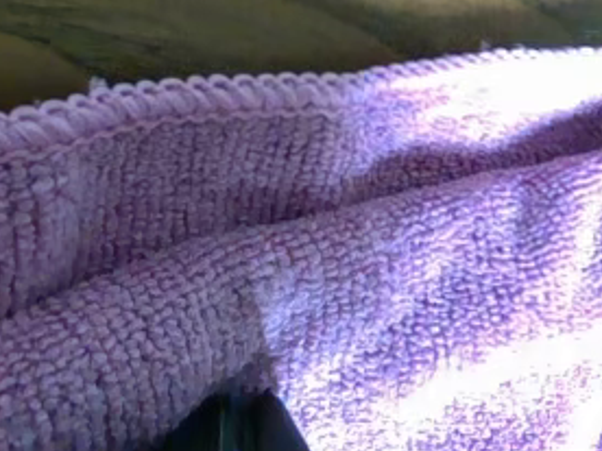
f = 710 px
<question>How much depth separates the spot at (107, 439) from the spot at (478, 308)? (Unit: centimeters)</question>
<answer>About 3.5 centimetres further away.</answer>
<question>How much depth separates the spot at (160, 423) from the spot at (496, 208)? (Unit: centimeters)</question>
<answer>About 3.3 centimetres further away.</answer>
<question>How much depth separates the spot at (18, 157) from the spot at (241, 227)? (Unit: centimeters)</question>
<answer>About 2.1 centimetres further away.</answer>
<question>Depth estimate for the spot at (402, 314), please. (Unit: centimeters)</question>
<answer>I'd say 10.0 centimetres.</answer>
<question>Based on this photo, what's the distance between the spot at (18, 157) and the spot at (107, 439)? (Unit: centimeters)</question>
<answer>Around 3.0 centimetres.</answer>
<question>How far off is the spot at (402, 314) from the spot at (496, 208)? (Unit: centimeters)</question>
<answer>Looks like 2.3 centimetres.</answer>
